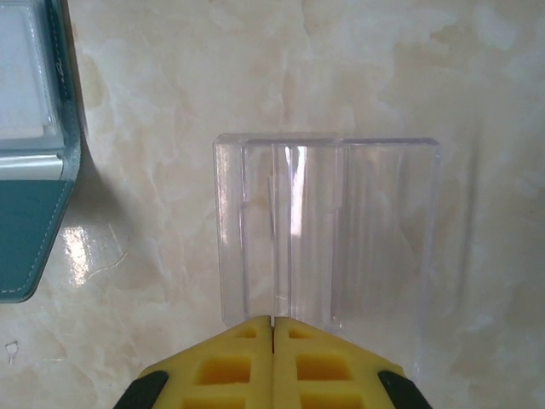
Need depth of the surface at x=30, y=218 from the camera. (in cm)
14.5 centimeters
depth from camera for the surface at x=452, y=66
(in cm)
16.4 centimeters
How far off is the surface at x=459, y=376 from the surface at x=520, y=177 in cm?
12.3 centimeters
